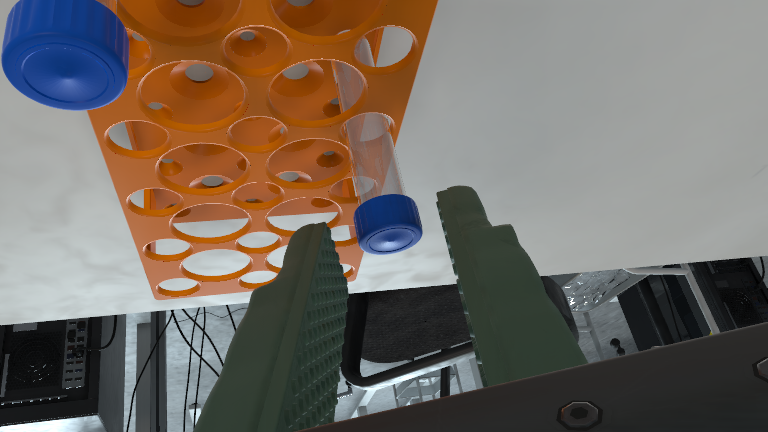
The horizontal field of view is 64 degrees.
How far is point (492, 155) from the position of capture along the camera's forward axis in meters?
0.32

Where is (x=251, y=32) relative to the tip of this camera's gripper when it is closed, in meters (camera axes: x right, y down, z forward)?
(-0.050, -0.074, 0.035)

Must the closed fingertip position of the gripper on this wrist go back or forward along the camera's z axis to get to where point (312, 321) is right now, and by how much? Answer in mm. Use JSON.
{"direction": "back", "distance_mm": 52}

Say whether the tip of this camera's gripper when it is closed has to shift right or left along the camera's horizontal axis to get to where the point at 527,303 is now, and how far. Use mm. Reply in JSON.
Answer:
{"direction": "right", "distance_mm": 23}

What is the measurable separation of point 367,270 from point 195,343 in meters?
2.28

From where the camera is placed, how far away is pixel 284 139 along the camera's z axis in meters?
0.20

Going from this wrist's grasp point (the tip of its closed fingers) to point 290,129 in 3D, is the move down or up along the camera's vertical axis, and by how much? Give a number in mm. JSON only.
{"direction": "up", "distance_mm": 36}

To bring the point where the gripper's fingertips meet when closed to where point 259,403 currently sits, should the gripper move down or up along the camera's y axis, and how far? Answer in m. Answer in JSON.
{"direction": "down", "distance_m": 0.023}

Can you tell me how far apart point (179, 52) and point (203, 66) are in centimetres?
7.0

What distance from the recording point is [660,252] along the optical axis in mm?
484

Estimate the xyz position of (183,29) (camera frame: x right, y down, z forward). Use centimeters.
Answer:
(-6.8, -6.3, 20.9)

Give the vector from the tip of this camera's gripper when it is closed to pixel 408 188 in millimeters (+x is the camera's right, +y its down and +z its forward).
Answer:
(11, -23, 147)

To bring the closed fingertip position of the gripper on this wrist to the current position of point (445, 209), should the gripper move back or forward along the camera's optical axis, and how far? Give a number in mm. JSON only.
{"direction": "back", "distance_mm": 21}

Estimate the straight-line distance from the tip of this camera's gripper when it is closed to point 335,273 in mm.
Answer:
21

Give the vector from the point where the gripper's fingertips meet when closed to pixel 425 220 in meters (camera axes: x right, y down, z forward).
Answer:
(0.023, -0.005, 0.182)

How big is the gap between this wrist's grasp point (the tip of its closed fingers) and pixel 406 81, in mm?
50

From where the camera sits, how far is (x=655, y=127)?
0.33 meters

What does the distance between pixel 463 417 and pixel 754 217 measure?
1.543 feet

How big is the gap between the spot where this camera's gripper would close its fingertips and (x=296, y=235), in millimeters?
29

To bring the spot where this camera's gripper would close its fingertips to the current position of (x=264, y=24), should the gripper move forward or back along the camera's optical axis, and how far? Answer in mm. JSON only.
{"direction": "back", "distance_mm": 25}
